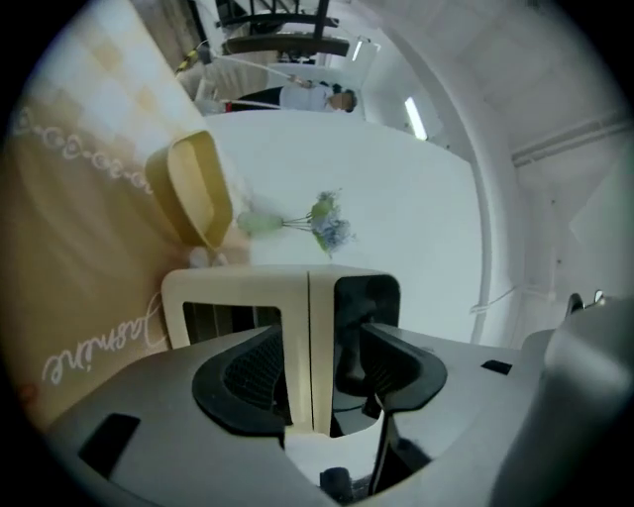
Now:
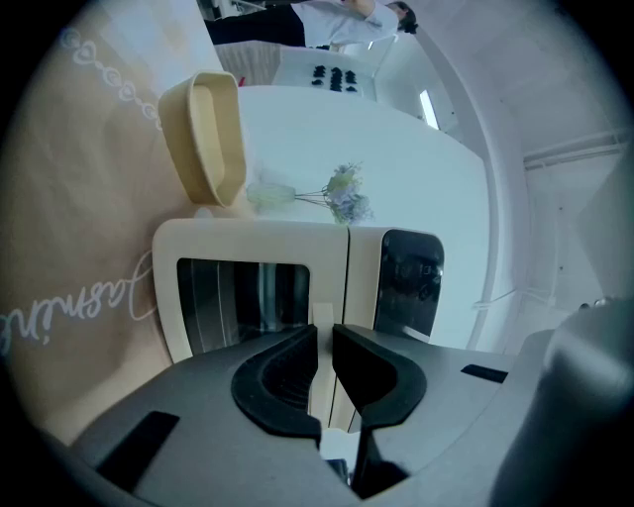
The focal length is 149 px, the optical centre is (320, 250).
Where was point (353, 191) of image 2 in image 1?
[334, 217]
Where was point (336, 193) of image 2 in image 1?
[317, 222]
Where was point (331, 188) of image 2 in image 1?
[313, 216]
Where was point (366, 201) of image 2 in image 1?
[346, 226]
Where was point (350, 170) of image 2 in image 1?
[329, 198]
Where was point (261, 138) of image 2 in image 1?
[249, 165]
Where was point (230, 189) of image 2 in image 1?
[219, 231]
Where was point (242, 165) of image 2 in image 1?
[228, 205]
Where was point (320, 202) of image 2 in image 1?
[305, 228]
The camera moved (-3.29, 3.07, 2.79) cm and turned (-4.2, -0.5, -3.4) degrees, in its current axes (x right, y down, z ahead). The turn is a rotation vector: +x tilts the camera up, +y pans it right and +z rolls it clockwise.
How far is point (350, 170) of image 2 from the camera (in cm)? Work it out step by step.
Same point in image 1: (329, 198)
Lens distortion: too large to triangulate
Depth ≈ 30.7 cm
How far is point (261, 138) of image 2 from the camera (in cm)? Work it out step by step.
Same point in image 1: (249, 165)
Lens distortion: too large to triangulate
Depth ≈ 44.9 cm
